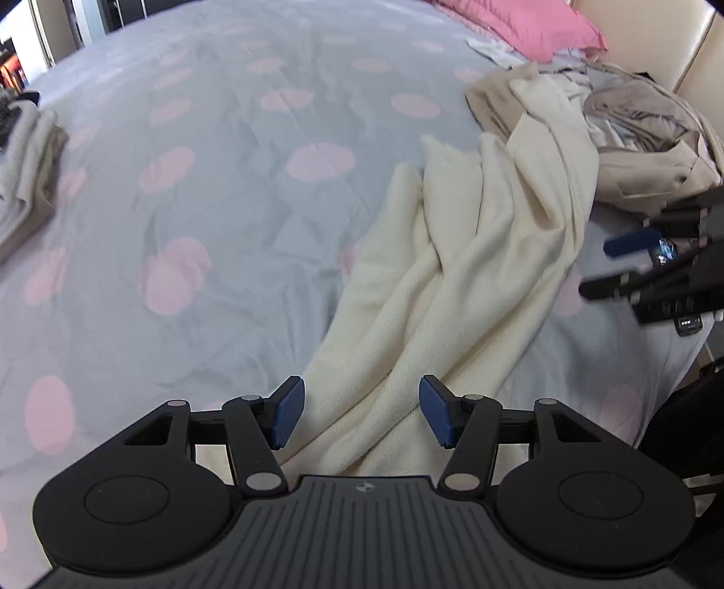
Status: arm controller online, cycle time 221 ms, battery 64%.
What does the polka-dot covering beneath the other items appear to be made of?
It appears to be made of fabric.

Nearer to camera: the point at (x=358, y=319), or the point at (x=602, y=197)?
the point at (x=358, y=319)

Please report how much more distance separates the camera from the point at (x=272, y=181) than from the point at (x=146, y=317). Answer in millimeters. A rough figure will do.
72 millimetres

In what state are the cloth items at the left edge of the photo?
Folded and stacked

The point at (x=422, y=430) or the point at (x=185, y=350): which one is nearer the camera?
the point at (x=422, y=430)

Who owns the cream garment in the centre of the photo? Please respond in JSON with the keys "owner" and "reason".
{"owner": null, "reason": "The owner cannot be determined from the photo."}

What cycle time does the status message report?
221 ms

Depth reading at the cream garment at (x=457, y=271) (millimeters)? A rough figure will do.
207 millimetres

